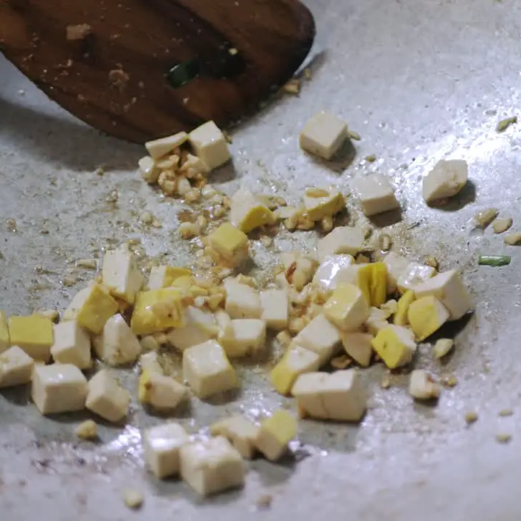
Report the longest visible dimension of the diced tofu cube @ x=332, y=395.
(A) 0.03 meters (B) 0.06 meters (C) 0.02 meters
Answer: (C) 0.02 meters
